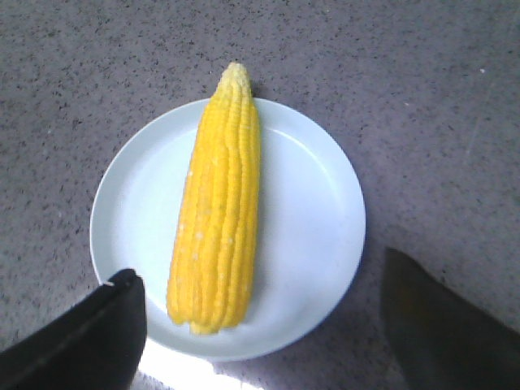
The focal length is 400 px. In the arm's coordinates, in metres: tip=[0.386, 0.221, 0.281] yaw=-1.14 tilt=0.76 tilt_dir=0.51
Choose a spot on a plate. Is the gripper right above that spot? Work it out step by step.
Plate: at (311, 207)
Spot straight below the gripper: (285, 326)
Offset right in the image ~ 0.022 m
Offset up in the image ~ 0.079 m
Image right, in the arm's axes = (cos(yaw), sin(yaw)) = (cos(-1.14), sin(-1.14)) = (0.418, -0.909)
Image up, in the arm's axes = (-sin(yaw), cos(yaw)) = (0.909, 0.418)
Move = offset right * image right + offset up * image up = 0.022 * (0.418, -0.909) + 0.079 * (0.909, 0.418) = (0.081, 0.013) m
Goal = tip + move = (0.386, 0.221) + (0.081, 0.013) = (0.467, 0.234) m
Distance to move = sqrt(0.081**2 + 0.013**2) = 0.082 m
Lined up (within 0.02 m)? 0.082 >= 0.02, so no
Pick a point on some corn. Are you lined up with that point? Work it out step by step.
Corn: at (210, 282)
Spot straight below the gripper: (285, 326)
Offset right in the image ~ -0.041 m
Offset up in the image ~ 0.022 m
Image right, in the arm's axes = (cos(yaw), sin(yaw)) = (cos(-1.14), sin(-1.14)) = (0.418, -0.909)
Image up, in the arm's axes = (-sin(yaw), cos(yaw)) = (0.909, 0.418)
Move = offset right * image right + offset up * image up = -0.041 * (0.418, -0.909) + 0.022 * (0.909, 0.418) = (0.003, 0.046) m
Goal = tip + move = (0.386, 0.221) + (0.003, 0.046) = (0.389, 0.267) m
Distance to move = sqrt(0.003**2 + 0.046**2) = 0.046 m
Lined up (within 0.02 m)? 0.046 >= 0.02, so no
